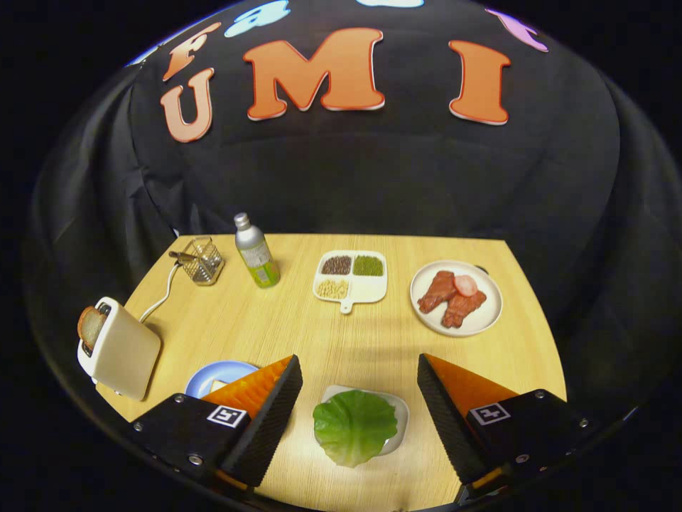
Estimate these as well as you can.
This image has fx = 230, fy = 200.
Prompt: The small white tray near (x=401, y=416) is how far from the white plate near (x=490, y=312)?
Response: 11.1 inches

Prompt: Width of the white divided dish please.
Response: 6.4 inches

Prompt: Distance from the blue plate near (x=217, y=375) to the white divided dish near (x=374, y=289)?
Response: 14.7 inches

